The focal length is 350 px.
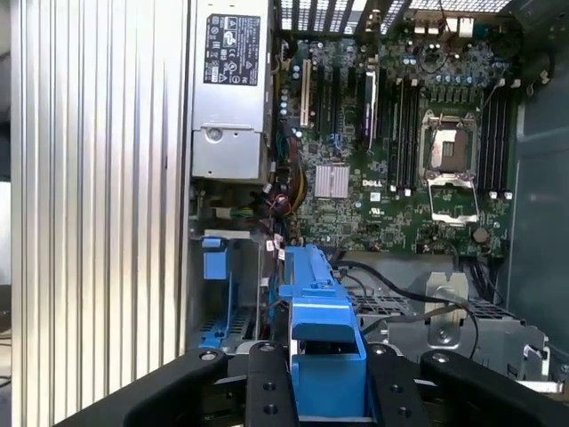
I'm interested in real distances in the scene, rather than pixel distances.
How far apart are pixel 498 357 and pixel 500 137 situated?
28.6 centimetres

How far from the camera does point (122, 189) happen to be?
0.52 metres

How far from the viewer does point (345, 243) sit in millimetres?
490

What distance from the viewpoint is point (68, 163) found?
0.52 m

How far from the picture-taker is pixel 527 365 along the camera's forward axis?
370 millimetres

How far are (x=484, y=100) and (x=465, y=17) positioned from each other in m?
0.11

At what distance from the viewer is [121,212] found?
1.699 feet

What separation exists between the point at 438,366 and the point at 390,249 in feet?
1.30

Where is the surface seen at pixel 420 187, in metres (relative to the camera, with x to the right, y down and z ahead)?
(0.187, -0.043, 0.482)

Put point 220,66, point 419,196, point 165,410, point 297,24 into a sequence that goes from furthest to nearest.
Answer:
point 419,196, point 297,24, point 220,66, point 165,410

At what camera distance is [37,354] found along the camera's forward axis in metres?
0.52

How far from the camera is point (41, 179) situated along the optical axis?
522mm

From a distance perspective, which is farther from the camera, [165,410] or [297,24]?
[297,24]

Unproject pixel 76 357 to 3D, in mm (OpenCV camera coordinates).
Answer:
(-309, 207, 519)

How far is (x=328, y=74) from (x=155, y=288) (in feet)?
1.29

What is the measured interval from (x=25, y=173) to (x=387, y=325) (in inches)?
21.70

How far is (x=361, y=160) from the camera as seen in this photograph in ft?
1.58

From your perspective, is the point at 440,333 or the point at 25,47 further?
the point at 25,47

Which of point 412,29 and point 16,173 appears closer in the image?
point 412,29

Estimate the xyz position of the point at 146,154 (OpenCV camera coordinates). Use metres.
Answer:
(-0.202, -0.094, 0.513)

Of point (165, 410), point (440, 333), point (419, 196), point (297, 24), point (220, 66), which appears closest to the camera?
point (165, 410)

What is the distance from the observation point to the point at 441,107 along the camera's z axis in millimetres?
477

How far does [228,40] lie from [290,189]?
174 millimetres
